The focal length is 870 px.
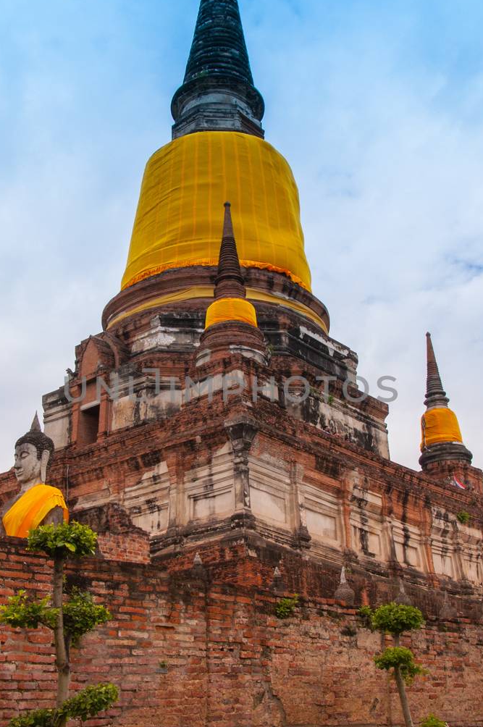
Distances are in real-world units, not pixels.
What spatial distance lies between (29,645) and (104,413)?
14528 millimetres

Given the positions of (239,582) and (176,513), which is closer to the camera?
(239,582)

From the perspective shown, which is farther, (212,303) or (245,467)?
(212,303)

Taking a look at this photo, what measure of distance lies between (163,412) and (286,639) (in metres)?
11.1

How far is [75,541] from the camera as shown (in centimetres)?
699

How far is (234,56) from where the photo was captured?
114 ft

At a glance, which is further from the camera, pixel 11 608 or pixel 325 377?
pixel 325 377

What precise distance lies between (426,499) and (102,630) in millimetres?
15344

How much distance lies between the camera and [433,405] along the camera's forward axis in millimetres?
30191

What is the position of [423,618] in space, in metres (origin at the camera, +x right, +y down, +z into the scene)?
(2.94, 4.10, 14.03)

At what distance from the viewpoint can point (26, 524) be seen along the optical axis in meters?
12.1

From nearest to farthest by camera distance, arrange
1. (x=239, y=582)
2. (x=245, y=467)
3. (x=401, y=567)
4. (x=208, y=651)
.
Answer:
(x=208, y=651) < (x=239, y=582) < (x=245, y=467) < (x=401, y=567)

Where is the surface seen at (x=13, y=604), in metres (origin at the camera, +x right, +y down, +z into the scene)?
(-1.80, 1.91, 6.83)

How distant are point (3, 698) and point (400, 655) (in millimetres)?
5349

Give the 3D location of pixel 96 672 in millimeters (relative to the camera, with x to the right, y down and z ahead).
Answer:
(-1487, 3172, 8886)

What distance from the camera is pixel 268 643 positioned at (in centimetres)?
1098

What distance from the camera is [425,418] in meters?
29.9

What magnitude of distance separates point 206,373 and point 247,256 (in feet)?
26.1

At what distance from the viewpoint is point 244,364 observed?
63.7ft

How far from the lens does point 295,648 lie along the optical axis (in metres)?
11.4

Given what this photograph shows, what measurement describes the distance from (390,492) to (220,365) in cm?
573

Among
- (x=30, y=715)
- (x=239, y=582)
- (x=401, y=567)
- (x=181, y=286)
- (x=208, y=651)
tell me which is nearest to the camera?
(x=30, y=715)

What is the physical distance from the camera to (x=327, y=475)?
20.1 m
